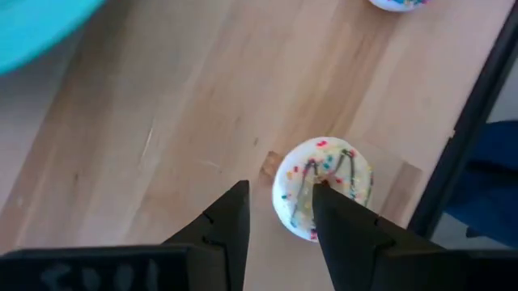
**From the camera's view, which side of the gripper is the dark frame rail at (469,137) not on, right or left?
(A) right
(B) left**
B

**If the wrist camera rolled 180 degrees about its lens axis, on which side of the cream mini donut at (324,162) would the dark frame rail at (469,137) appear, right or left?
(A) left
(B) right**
A

